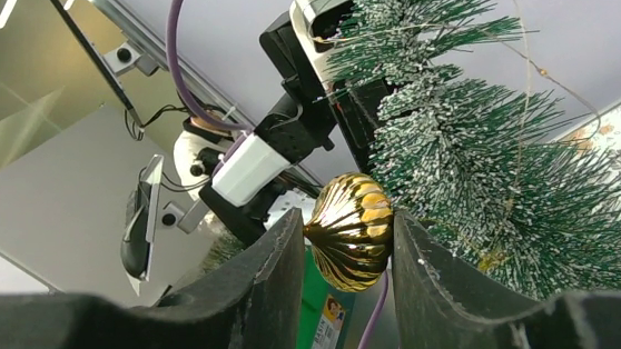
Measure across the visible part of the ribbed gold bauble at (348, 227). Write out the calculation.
Real span: about 3.8 cm
Opposite edges: (348, 173), (348, 291)
Apparent span = 291 - 173 = 118 px
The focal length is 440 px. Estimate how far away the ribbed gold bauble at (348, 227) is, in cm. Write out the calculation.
Distance = focal length * real span / apparent span = 440 * 3.8 / 118 = 14.2 cm
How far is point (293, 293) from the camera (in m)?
0.12
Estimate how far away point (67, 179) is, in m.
2.18
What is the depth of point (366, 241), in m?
0.13
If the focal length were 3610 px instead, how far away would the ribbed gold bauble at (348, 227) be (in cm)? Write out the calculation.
Distance = focal length * real span / apparent span = 3610 * 3.8 / 118 = 116.3 cm
